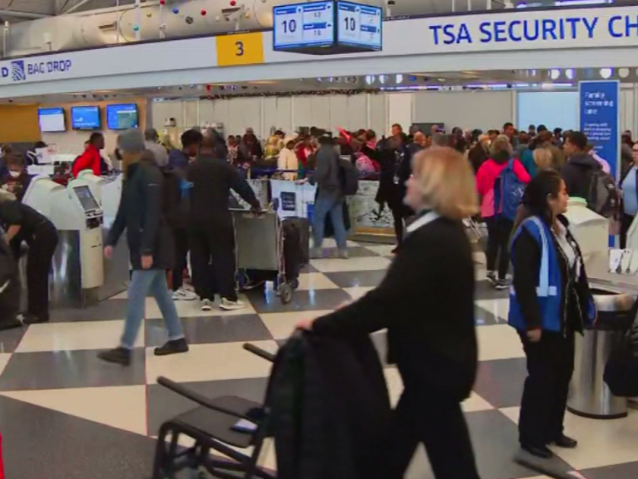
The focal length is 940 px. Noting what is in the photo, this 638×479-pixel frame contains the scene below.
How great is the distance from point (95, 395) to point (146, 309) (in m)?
2.67

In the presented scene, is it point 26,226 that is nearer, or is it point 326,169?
point 26,226

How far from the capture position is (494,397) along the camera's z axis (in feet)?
17.9

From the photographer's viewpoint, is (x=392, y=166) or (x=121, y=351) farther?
(x=392, y=166)

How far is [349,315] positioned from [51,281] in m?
5.83

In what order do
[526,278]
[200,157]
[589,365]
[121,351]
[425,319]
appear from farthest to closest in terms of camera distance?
[200,157], [121,351], [589,365], [526,278], [425,319]

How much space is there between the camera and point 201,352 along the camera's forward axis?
660 centimetres

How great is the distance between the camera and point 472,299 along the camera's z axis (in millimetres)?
3132

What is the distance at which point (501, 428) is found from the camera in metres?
4.90

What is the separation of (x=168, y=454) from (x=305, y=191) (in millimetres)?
7999

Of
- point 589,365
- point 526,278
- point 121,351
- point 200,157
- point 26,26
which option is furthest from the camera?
point 26,26

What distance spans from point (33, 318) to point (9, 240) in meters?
0.76

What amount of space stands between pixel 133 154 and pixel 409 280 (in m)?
3.66

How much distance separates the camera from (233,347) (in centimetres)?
674

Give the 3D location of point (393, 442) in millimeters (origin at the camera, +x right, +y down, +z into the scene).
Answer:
(250, 685, 3166)

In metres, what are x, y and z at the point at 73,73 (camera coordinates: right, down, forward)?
(-4.25, -2.87, 16.51)

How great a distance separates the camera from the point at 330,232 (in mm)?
11443

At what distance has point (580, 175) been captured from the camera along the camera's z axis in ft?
26.7

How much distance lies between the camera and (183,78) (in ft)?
48.9

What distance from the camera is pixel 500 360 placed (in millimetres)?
6278

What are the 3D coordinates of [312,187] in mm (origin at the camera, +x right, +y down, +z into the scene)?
(-78, -638, 11555)

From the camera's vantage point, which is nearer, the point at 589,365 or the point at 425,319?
the point at 425,319

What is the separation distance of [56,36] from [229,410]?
20.1 m
